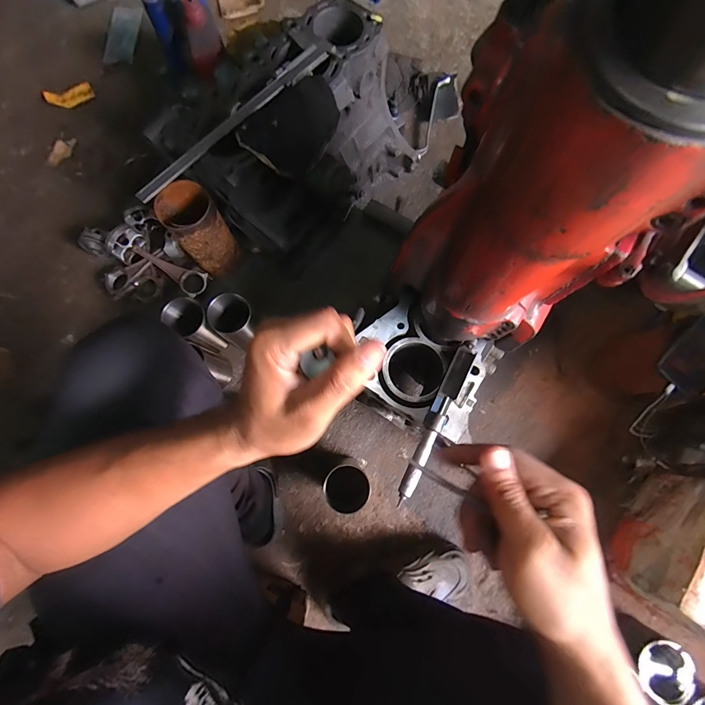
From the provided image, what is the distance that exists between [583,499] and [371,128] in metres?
0.77

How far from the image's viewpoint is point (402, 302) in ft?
1.59

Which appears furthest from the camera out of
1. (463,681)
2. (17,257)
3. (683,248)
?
(17,257)

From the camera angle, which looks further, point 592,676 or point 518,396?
point 518,396

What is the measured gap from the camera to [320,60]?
565 mm

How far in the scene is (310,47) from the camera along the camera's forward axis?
563 millimetres

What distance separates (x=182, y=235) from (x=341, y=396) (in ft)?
1.82

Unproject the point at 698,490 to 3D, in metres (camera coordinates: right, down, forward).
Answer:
(0.588, 0.234, 0.593)

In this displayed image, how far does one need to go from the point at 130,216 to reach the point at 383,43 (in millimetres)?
593

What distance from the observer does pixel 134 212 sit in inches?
28.98

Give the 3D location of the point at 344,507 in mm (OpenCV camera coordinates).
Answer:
(-13, 246, 555)

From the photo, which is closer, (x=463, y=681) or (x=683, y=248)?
(x=683, y=248)

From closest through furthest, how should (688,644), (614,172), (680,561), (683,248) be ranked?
(614,172)
(683,248)
(680,561)
(688,644)

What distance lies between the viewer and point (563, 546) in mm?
199

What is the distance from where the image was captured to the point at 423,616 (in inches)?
17.44

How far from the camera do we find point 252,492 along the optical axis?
1.811ft

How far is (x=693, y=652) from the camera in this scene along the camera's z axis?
2.114ft

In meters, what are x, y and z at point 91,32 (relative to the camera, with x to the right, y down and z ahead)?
(-0.665, -0.816, 0.890)

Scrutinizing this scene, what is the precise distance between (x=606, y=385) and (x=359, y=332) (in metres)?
0.58

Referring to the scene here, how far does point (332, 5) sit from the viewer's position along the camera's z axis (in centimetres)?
60.1

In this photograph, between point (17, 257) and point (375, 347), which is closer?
point (375, 347)

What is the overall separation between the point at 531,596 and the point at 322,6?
848 mm

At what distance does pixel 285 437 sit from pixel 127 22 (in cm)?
125.3
